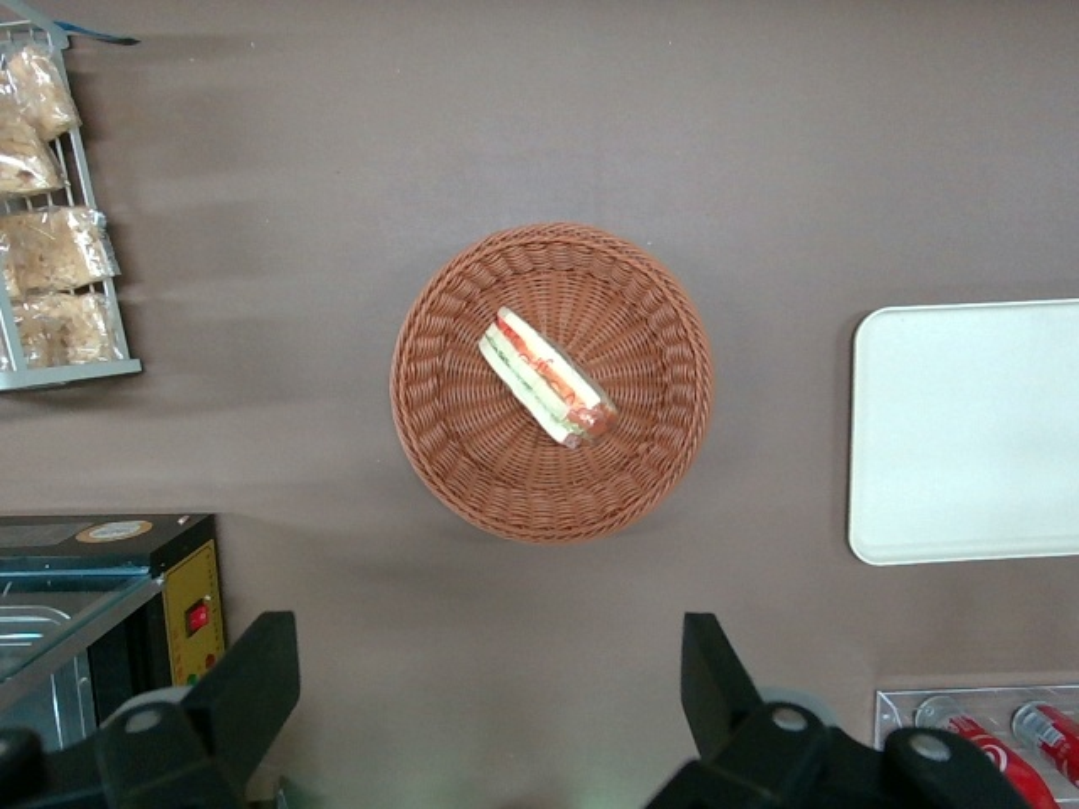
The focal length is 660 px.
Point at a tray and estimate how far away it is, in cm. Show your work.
Location: (965, 408)
Edge pixels: (963, 305), (963, 558)
Size in pixels = 558 − 305 = 253 px
Physical size ≈ 25.1 cm
Depth = focal length × physical size / size in pixels = 660 × 25.1 / 253 = 65.5 cm
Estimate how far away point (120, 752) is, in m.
0.09
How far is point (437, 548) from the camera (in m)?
0.65
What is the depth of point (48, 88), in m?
0.53
